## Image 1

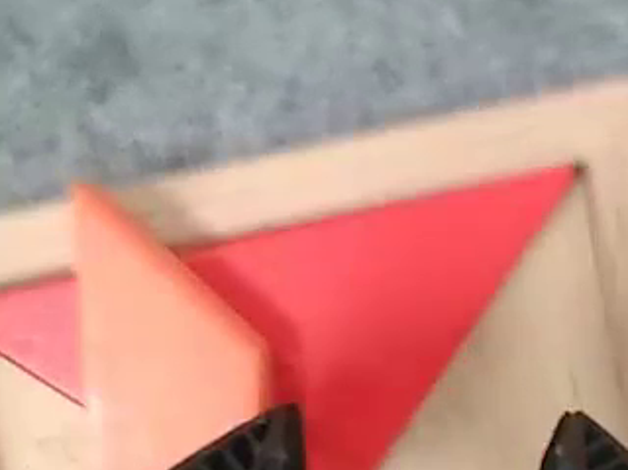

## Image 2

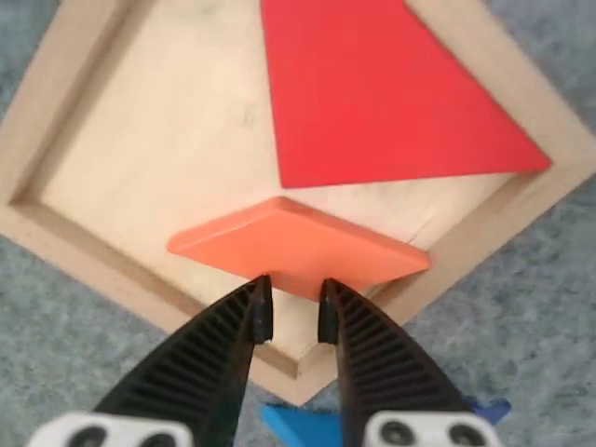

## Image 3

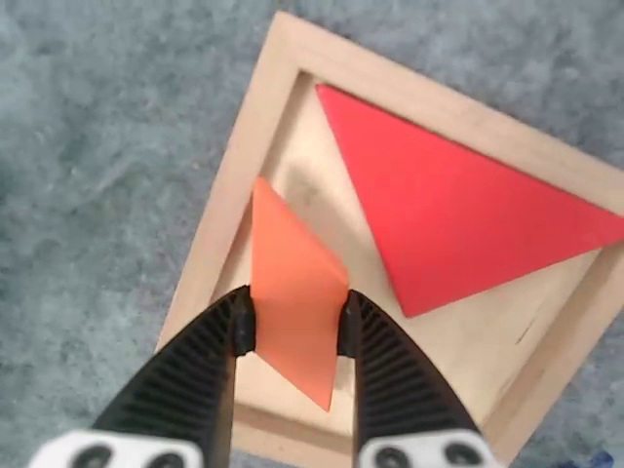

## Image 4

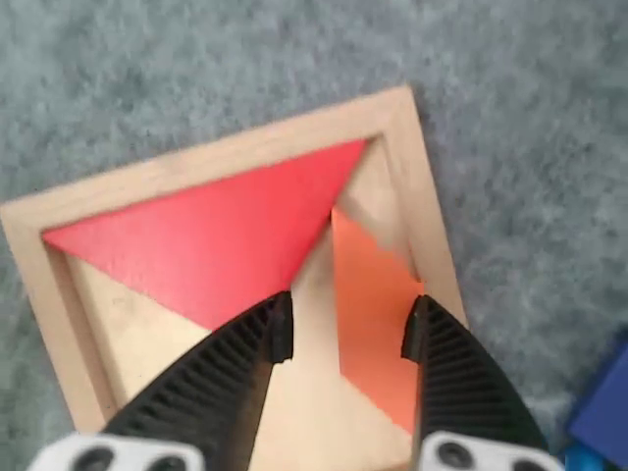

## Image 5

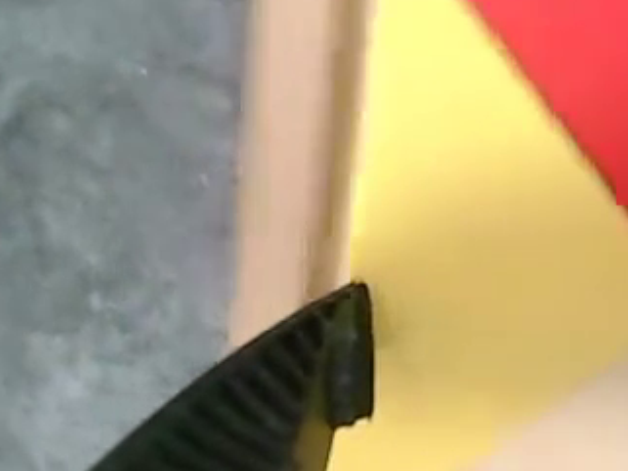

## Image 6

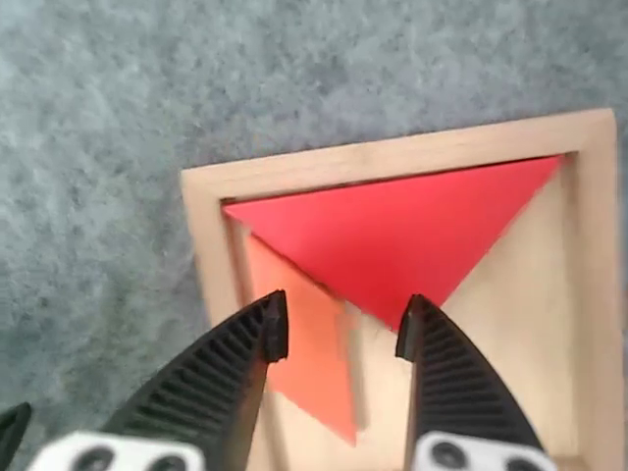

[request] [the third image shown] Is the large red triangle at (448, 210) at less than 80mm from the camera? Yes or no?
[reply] No.
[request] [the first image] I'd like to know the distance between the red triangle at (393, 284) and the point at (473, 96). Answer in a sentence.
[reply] The Euclidean distance from the red triangle at (393, 284) to the point at (473, 96) measures 32mm.
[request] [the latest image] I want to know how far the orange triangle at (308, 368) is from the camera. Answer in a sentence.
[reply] From the lens, the orange triangle at (308, 368) is about 147mm away.
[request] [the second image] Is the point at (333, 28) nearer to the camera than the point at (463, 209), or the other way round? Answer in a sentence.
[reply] Of the point at (463, 209) and the point at (333, 28), the lower depth value goes to the point at (333, 28).
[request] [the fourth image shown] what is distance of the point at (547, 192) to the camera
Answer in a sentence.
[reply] The camera is separated from the point at (547, 192) by 126mm.
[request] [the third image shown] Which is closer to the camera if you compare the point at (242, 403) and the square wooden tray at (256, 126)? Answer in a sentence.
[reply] Weighing the point at (242, 403) against the square wooden tray at (256, 126) for camera distance, the nearer is the square wooden tray at (256, 126).
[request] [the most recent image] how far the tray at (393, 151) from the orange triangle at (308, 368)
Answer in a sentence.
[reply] From the tray at (393, 151) to the orange triangle at (308, 368) it is 75mm.
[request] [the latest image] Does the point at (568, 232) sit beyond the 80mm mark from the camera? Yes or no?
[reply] Yes.
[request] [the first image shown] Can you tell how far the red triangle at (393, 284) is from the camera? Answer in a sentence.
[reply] The depth of the red triangle at (393, 284) is 134mm.
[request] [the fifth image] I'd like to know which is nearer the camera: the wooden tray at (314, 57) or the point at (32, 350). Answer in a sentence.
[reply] Depth-wise, of the wooden tray at (314, 57) and the point at (32, 350), the nearer is the wooden tray at (314, 57).
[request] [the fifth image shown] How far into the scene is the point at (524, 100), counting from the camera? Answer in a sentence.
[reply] The photo places the point at (524, 100) at a depth of 119mm.
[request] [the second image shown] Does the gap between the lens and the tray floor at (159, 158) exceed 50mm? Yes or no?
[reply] Yes.
